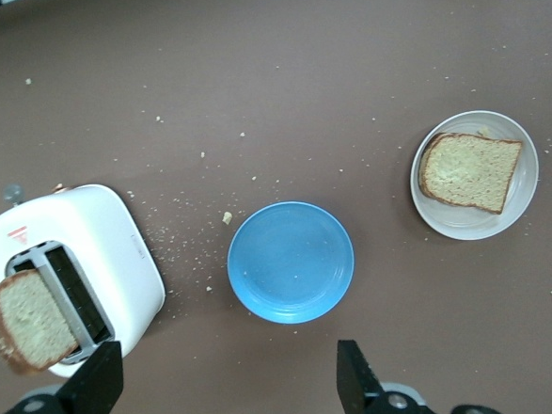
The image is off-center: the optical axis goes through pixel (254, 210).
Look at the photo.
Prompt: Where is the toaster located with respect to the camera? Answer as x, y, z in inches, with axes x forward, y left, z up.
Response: (16.4, 8.0, -1.1)

